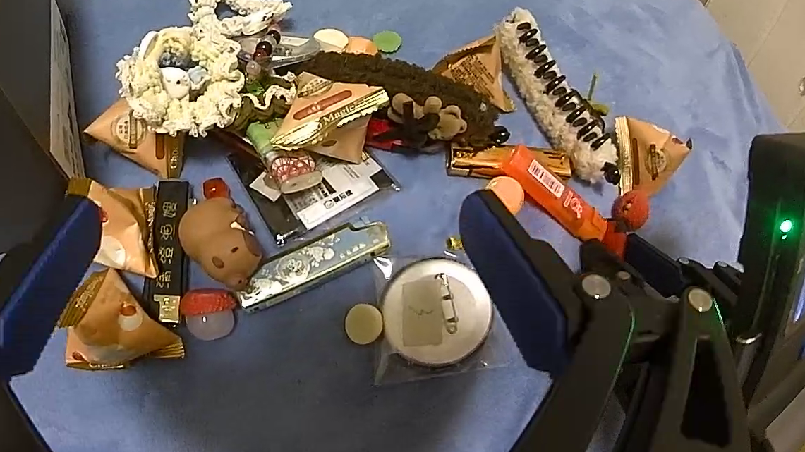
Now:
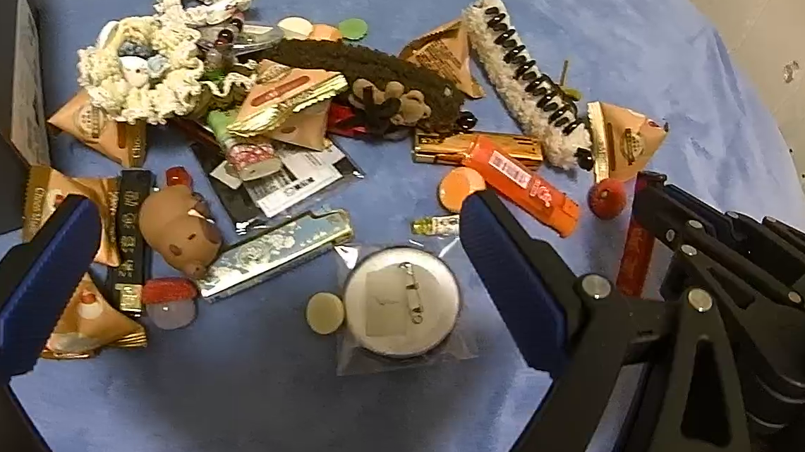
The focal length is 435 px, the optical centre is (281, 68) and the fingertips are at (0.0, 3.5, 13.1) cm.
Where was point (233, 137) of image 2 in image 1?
[275, 150]
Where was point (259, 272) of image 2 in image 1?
[299, 283]
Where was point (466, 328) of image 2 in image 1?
[497, 337]
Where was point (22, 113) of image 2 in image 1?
[58, 123]
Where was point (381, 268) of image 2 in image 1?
[417, 279]
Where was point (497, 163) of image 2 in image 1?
[537, 174]
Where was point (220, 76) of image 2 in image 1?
[259, 88]
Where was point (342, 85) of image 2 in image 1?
[384, 100]
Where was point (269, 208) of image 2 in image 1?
[309, 220]
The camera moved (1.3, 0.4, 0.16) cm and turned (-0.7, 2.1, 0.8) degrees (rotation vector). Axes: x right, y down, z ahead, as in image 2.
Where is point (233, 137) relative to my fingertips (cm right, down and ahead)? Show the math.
Match in image 1: (275, 150)
Lens distortion: small
Without the rotation = (275, 150) rotated by (0.7, -2.1, -0.8) degrees = (260, 145)
Parallax in x = 260 - 233 = 27 px
Pixels from centre = 260 - 281 = -21 px
Depth = (focal length * move right - pixels from centre * move ahead) / parallax = (435 * 1.3 - (-21) * 0.16) / 27 = (565.5 - (-3.36)) / 27 = 568.86 / 27 = 21.1 cm
Right of the camera = (x - centre x) * depth / focal length = (233 - 281) * 21.1 / 435 = -2.3 cm
Down from the camera = (y - centre y) * depth / focal length = (137 - 68) * 21.1 / 435 = 3.3 cm
Offset = (right, down, depth) - fingertips = (-2.3, 3.3, 21.1) - (0.0, 3.5, 13.1) = (-2.3, -0.2, 8.0) cm
Between the fingers? no
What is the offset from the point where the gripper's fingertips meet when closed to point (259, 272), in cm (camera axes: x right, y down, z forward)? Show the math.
Match in image 1: (299, 283)
Lens distortion: too large to triangulate
Depth by eye ~ 18.5 cm
Right of the camera ~ -1.0 cm
Down from the camera ~ 9.4 cm
Offset = (right, down, depth) - fingertips = (-1.0, 9.4, 18.5) - (0.0, 3.5, 13.1) = (-1.0, 5.9, 5.4) cm
Between the fingers? no
